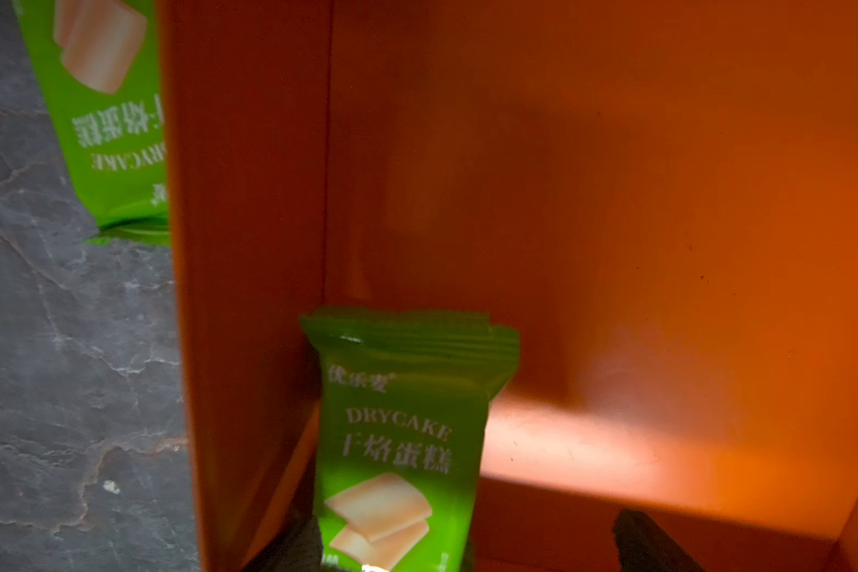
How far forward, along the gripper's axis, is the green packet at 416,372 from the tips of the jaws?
Approx. 14mm
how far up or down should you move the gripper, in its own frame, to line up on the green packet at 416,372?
Up 37mm
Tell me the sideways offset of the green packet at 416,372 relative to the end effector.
Left 13mm
